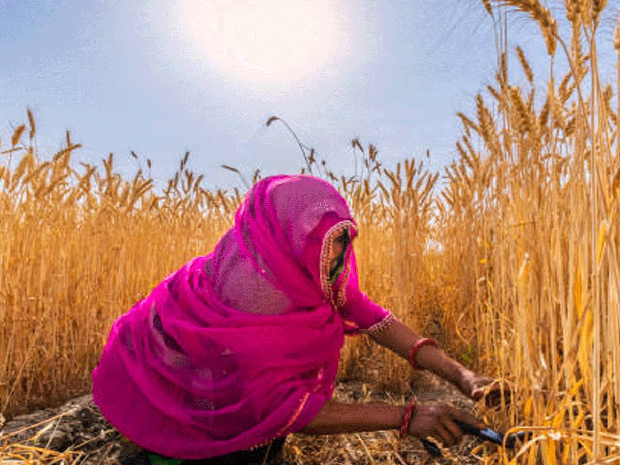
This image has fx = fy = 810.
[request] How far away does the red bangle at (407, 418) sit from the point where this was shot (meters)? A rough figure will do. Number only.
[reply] 1.4
